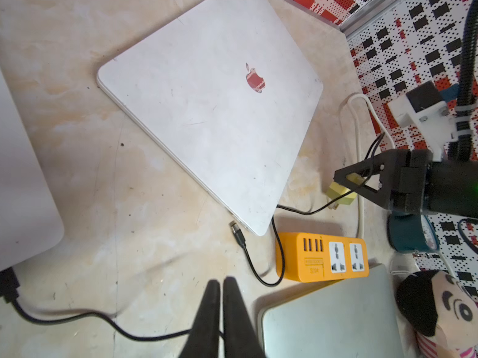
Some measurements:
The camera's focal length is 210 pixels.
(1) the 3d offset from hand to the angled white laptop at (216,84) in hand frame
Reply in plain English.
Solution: To bring the fingertips to the angled white laptop at (216,84), the gripper must move 4 millimetres left, 66 millimetres up and 185 millimetres forward.
